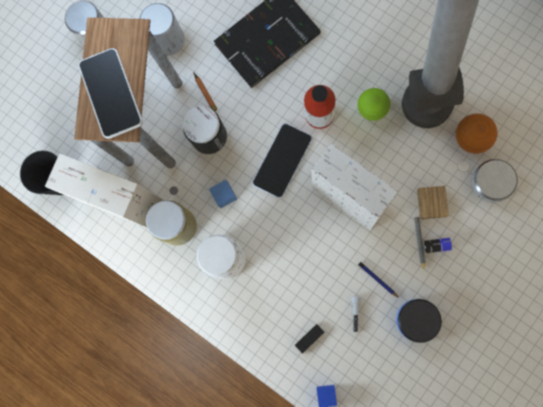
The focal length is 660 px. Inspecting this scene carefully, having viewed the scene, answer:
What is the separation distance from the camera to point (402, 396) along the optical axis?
1312mm

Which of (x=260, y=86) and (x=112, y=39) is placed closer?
(x=112, y=39)

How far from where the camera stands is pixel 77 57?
1470mm

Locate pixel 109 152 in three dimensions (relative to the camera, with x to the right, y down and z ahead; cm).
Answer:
(-31.6, -10.0, 128.9)

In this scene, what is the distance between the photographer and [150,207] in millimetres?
1326

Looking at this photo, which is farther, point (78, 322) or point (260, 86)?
point (78, 322)

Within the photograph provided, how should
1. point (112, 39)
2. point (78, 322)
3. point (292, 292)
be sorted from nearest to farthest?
point (112, 39) → point (292, 292) → point (78, 322)

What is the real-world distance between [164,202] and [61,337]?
3.241ft

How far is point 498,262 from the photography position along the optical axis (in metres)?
1.336

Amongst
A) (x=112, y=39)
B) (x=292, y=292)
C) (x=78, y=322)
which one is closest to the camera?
(x=112, y=39)

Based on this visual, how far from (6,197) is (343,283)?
1.287 metres

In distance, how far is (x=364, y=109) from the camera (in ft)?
4.434

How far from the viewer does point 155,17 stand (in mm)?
1352

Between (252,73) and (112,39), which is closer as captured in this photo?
(112,39)

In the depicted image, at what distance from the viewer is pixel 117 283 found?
207.0cm

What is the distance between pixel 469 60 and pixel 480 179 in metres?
0.265

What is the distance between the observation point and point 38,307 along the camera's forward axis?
2.078 metres

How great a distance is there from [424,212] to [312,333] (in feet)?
1.088

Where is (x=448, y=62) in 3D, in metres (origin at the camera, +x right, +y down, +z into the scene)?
(0.306, -0.243, 1.146)

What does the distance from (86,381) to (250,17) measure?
1238 mm

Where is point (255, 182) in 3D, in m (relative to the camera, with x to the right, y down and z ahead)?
(-0.033, -0.045, 1.390)

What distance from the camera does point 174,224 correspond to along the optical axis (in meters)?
1.275

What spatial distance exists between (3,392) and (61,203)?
933mm
